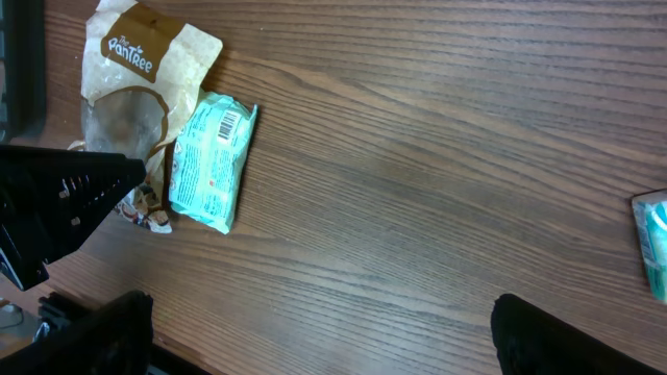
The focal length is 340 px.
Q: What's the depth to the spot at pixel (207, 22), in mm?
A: 319 mm
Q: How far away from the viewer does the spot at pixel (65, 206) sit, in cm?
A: 21.7 cm
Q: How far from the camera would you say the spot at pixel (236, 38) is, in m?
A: 0.313 m
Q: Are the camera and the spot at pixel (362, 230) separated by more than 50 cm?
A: no
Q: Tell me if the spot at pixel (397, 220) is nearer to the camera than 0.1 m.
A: no
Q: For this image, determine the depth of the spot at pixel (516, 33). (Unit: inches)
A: 9.6 in
